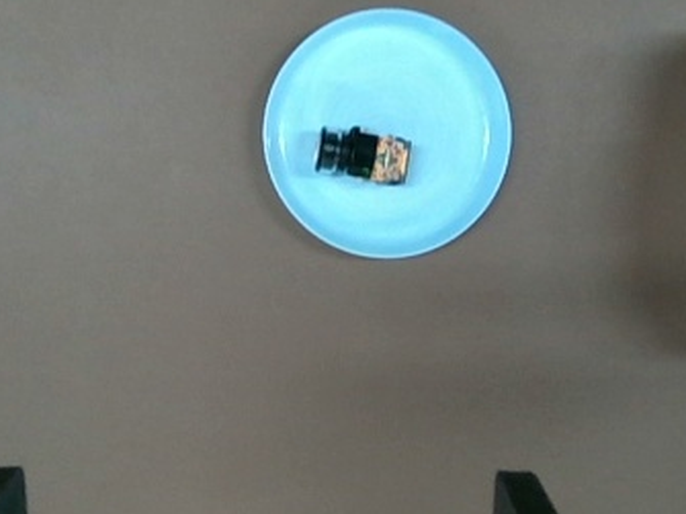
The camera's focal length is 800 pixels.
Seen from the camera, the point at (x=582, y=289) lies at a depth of sixty-three centimetres.
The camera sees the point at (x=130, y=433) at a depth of sixty-one centimetres.
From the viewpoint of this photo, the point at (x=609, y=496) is sixty-five centimetres away.
